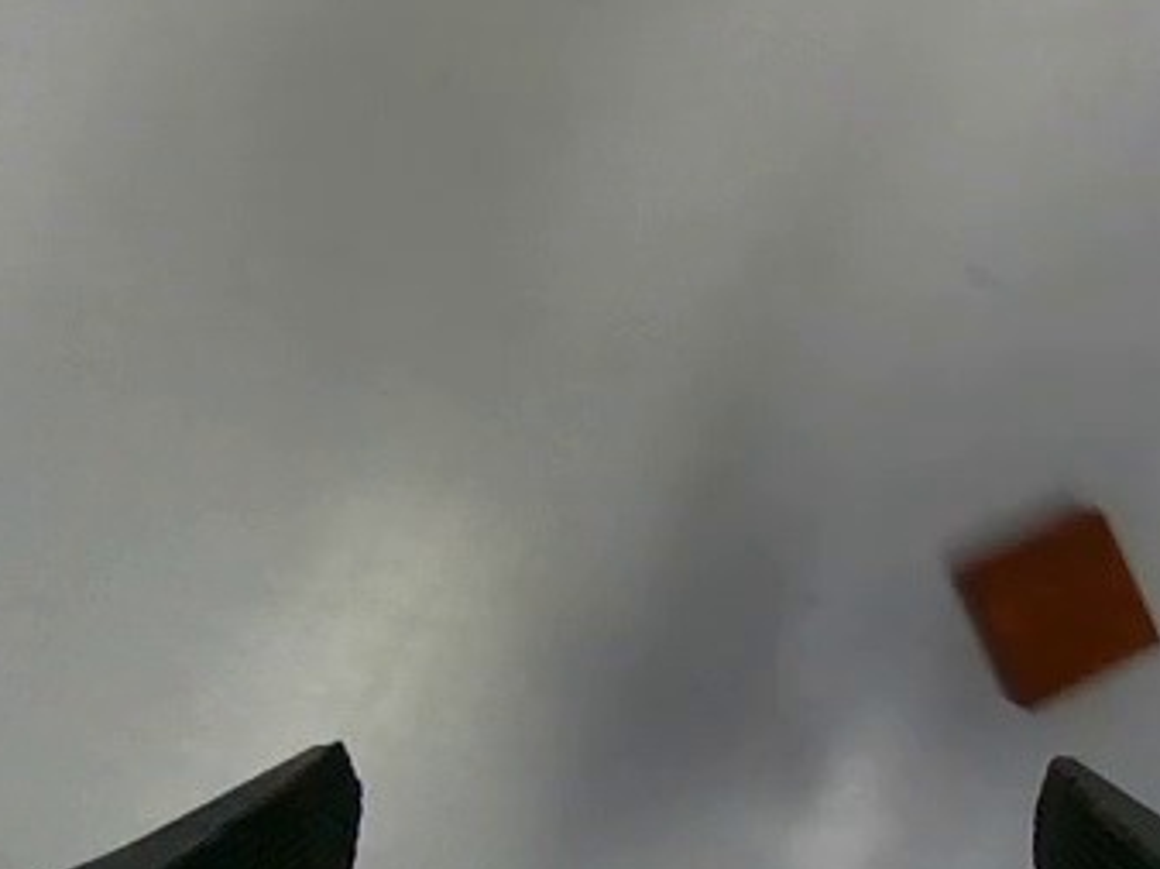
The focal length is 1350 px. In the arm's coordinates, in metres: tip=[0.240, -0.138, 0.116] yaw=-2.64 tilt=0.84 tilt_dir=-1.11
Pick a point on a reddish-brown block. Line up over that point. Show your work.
Reddish-brown block: at (1055, 599)
Spot straight below the gripper: (684, 689)
Gap right in the picture ≈ 0.070 m
Gap up in the picture ≈ 0.019 m
Picture right, in the arm's axes = (cos(yaw), sin(yaw)) = (cos(-2.64), sin(-2.64)) = (-0.877, -0.481)
Picture up, in the arm's axes = (-sin(yaw), cos(yaw)) = (0.481, -0.877)
Move = gap right · picture right + gap up · picture up = 0.070 · (-0.877, -0.481) + 0.019 · (0.481, -0.877) = (-0.052, -0.050) m
New position = tip + move = (0.240, -0.138) + (-0.052, -0.050) = (0.188, -0.188) m
Distance to move = √((-0.052)² + (-0.050)²) = 0.072 m
Lined up to begin with (within 0.02 m)? 0.072 ≥ 0.02, so no
